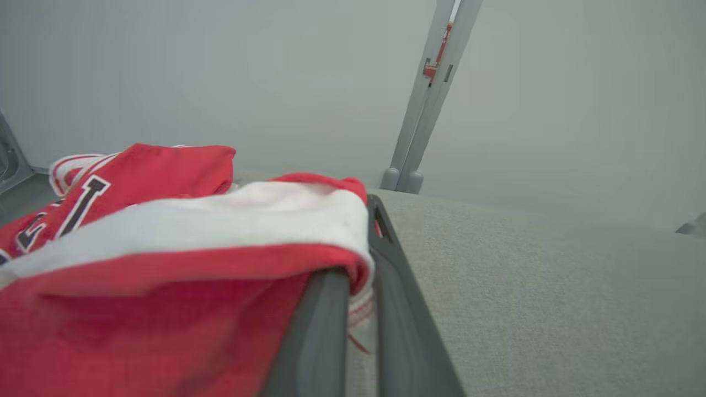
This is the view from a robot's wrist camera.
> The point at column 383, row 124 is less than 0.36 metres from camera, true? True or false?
False
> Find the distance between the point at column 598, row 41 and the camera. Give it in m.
Around 0.50 metres.
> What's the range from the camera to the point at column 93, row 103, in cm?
The depth is 60 centimetres.
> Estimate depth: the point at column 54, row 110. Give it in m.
Close to 0.60 metres.
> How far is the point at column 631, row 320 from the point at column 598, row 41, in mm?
The distance is about 530 millimetres.
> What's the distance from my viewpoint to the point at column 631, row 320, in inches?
About 10 inches from the camera.
